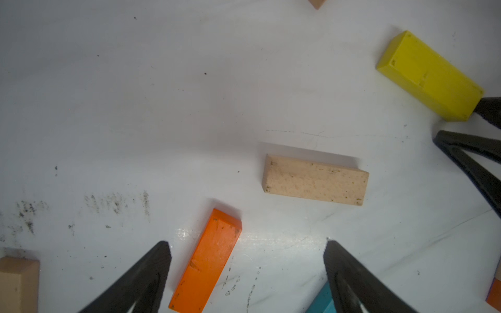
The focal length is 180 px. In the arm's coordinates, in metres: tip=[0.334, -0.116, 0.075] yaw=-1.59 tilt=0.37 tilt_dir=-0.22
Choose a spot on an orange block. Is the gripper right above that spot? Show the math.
Orange block: pixel (223, 228)
Where the gripper would land: (242, 204)
Gap right in the picture ≈ -0.017 m
Gap up in the picture ≈ -0.015 m
Picture right, in the arm's axes = (cos(yaw), sin(yaw)) = (cos(-1.59), sin(-1.59)) = (-0.019, -1.000)
Picture up, in the arm's axes = (-sin(yaw), cos(yaw)) = (1.000, -0.019)
Move = gap right × picture right + gap up × picture up = -0.017 × (-0.019, -1.000) + (-0.015) × (1.000, -0.019) = (-0.015, 0.017) m
New position = tip + move = (0.334, -0.116) + (-0.015, 0.017) = (0.319, -0.099) m
Length of the move = √((-0.015)² + 0.017²) = 0.023 m
Lined up (within 0.02 m)? 0.023 ≥ 0.02, so no
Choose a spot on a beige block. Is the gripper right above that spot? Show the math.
Beige block: pixel (294, 177)
Where the gripper would land: (242, 204)
Gap right in the picture ≈ 0.043 m
Gap up in the picture ≈ 0.025 m
Picture right, in the arm's axes = (cos(yaw), sin(yaw)) = (cos(-1.59), sin(-1.59)) = (-0.019, -1.000)
Picture up, in the arm's axes = (-sin(yaw), cos(yaw)) = (1.000, -0.019)
Move = gap right × picture right + gap up × picture up = 0.043 × (-0.019, -1.000) + 0.025 × (1.000, -0.019) = (0.024, -0.043) m
New position = tip + move = (0.334, -0.116) + (0.024, -0.043) = (0.358, -0.159) m
Length of the move = √(0.024² + (-0.043)²) = 0.049 m
Lined up (within 0.02 m)? 0.049 ≥ 0.02, so no
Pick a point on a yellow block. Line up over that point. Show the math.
Yellow block: pixel (411, 64)
Where the gripper would land: (242, 204)
Gap right in the picture ≈ 0.134 m
Gap up in the picture ≈ 0.109 m
Picture right, in the arm's axes = (cos(yaw), sin(yaw)) = (cos(-1.59), sin(-1.59)) = (-0.019, -1.000)
Picture up, in the arm's axes = (-sin(yaw), cos(yaw)) = (1.000, -0.019)
Move = gap right × picture right + gap up × picture up = 0.134 × (-0.019, -1.000) + 0.109 × (1.000, -0.019) = (0.106, -0.136) m
New position = tip + move = (0.334, -0.116) + (0.106, -0.136) = (0.440, -0.252) m
Length of the move = √(0.106² + (-0.136)²) = 0.172 m
Already lined up (within 0.02 m)? 0.172 ≥ 0.02, so no
